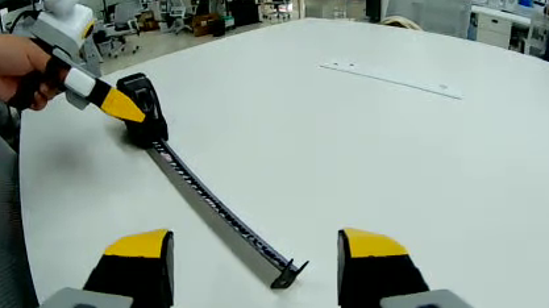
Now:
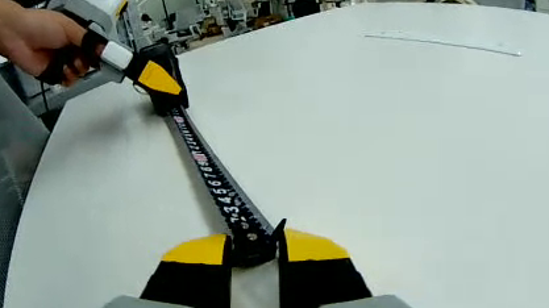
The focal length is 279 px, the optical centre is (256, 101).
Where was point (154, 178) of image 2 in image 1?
[163, 220]
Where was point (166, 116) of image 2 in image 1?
[148, 149]
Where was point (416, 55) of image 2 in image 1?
[369, 94]
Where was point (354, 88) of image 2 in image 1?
[320, 130]
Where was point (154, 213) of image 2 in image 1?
[179, 256]
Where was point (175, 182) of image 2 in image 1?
[186, 224]
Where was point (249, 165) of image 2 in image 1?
[248, 207]
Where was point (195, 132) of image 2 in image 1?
[190, 174]
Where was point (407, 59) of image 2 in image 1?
[361, 99]
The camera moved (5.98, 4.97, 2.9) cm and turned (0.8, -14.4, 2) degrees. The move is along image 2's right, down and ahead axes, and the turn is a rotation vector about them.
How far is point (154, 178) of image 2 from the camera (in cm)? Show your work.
Match in image 1: (163, 220)
Lens distortion: too large to triangulate
Depth ≈ 20.5 cm
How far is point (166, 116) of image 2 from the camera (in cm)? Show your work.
Match in image 1: (148, 149)
Lens distortion: too large to triangulate
Depth ≈ 32.5 cm
